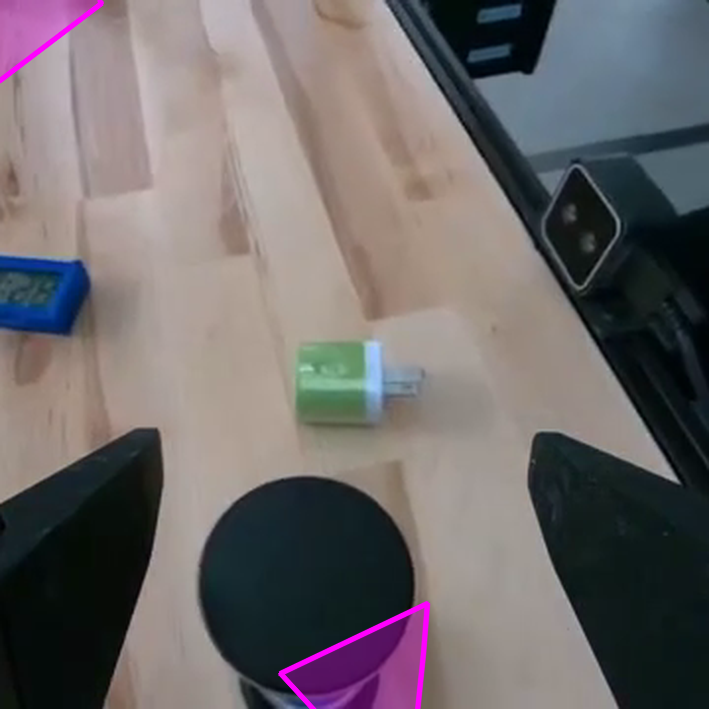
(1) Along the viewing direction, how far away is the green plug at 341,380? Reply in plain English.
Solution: The green plug at 341,380 lies at roughly 25 centimeters from the camera.
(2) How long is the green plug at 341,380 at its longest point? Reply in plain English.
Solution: A ruler laid along the green plug at 341,380 would read about 5 centimeters.
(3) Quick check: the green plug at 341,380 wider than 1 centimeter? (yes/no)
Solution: Yes.
